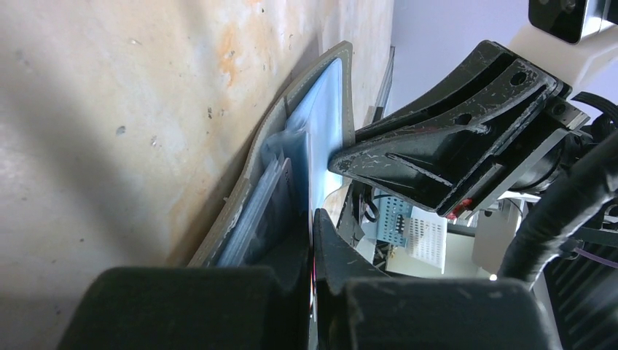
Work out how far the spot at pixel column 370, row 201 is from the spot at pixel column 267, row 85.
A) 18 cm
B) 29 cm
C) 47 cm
B) 29 cm
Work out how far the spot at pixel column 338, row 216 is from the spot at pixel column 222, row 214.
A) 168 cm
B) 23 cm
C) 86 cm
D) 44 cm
B) 23 cm
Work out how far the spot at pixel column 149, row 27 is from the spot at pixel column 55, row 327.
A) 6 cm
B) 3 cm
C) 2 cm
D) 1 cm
A) 6 cm
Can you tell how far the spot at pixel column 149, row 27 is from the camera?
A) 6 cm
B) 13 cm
A) 6 cm
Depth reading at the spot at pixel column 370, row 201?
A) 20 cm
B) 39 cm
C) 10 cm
B) 39 cm
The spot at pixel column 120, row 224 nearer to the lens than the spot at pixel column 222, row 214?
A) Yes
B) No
A) Yes
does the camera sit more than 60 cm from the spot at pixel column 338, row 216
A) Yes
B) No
B) No
